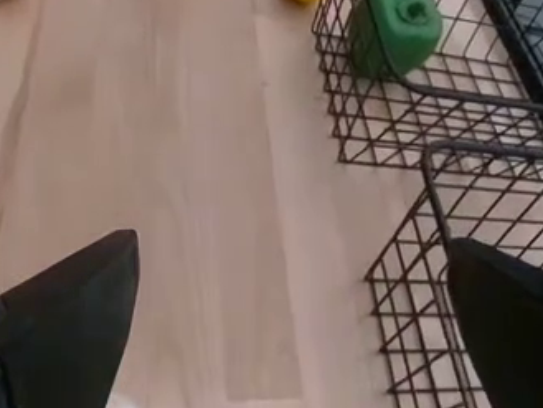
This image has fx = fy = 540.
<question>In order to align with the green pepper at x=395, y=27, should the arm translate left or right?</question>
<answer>Right</answer>
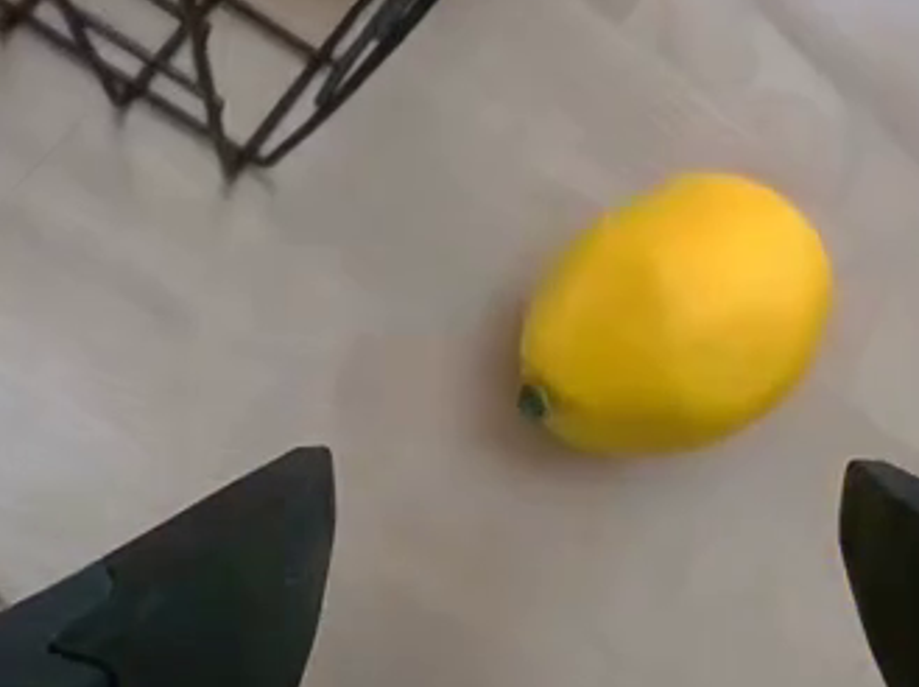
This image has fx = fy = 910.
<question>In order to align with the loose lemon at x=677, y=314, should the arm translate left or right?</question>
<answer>Right</answer>
